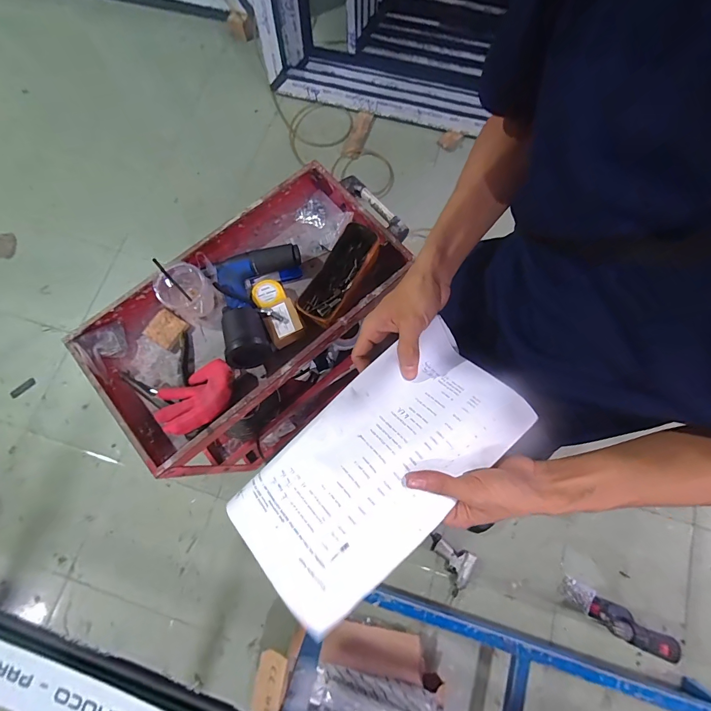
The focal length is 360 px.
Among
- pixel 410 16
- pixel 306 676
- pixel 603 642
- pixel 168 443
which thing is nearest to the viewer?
pixel 306 676

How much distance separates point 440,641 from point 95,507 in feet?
4.117

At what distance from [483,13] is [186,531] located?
2.425m

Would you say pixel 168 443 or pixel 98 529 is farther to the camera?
pixel 98 529

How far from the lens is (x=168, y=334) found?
30.44 inches

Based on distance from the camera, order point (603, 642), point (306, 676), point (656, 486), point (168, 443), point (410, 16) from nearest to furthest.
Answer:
1. point (656, 486)
2. point (306, 676)
3. point (168, 443)
4. point (603, 642)
5. point (410, 16)

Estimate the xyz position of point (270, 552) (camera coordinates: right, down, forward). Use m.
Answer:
(-0.080, 0.187, 0.346)

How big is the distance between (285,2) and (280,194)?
1.161 m

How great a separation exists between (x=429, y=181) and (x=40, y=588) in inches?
81.05

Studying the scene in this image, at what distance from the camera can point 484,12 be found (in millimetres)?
1597

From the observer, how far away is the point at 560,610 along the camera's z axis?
3.853 feet

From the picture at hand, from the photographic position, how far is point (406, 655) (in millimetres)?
1054

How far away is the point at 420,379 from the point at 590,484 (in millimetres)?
184

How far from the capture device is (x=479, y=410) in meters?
0.371

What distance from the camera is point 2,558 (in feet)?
4.000

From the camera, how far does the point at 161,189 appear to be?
5.227 ft

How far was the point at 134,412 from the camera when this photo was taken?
74.2cm

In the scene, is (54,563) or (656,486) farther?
(54,563)

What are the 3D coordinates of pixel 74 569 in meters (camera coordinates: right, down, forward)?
(-0.942, 0.717, 1.222)

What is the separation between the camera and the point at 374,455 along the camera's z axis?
1.178 feet

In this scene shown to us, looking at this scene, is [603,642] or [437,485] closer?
[437,485]

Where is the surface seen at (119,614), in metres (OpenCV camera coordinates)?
(-0.774, 0.849, 1.196)

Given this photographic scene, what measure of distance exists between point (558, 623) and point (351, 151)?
1918 millimetres
